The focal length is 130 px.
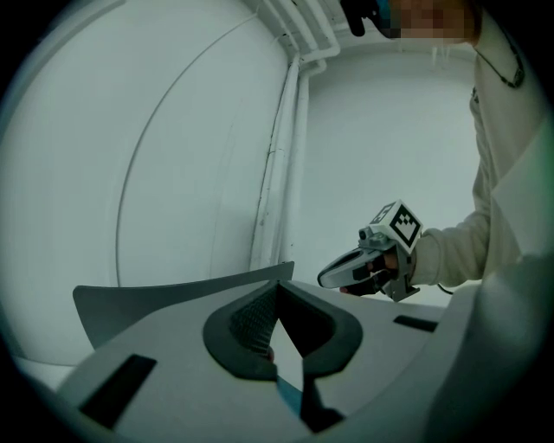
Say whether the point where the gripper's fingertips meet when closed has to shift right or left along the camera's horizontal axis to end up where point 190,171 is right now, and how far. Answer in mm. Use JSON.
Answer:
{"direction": "left", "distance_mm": 286}

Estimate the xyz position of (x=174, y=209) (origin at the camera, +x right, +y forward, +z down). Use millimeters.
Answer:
(-309, 335, -28)

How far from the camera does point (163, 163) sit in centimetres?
28.9

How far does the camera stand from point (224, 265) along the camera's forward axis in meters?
0.499

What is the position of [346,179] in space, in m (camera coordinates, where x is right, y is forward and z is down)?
(0.473, 0.802, -0.267)

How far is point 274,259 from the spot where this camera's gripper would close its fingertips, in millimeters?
545

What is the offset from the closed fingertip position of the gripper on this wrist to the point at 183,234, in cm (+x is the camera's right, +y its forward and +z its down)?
(-30.3, 25.3, -0.2)

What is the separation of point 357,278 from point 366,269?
0.020 m

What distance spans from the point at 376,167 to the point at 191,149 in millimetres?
1026

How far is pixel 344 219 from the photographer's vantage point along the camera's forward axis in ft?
2.506

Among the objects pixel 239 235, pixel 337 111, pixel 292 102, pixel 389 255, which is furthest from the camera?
pixel 337 111

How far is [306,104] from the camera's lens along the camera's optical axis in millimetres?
887

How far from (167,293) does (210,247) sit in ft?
0.773

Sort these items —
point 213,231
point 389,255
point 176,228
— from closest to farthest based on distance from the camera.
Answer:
point 389,255, point 176,228, point 213,231

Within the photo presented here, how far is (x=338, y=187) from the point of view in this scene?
81.5 centimetres

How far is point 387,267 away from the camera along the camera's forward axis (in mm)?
168

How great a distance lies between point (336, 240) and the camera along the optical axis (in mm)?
756

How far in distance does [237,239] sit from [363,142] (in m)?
1.075

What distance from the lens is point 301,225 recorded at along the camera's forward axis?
85.3cm

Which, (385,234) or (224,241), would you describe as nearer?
(385,234)

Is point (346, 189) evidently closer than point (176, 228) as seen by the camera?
No

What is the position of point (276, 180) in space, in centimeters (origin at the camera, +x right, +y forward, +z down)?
(-0.1, 58.4, -17.7)

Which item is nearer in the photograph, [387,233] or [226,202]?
[387,233]

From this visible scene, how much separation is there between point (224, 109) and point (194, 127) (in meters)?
0.173

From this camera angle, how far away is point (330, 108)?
96.6 cm

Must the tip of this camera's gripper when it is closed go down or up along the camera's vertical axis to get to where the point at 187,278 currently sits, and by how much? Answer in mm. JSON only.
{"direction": "down", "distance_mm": 148}

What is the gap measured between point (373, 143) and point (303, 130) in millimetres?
529
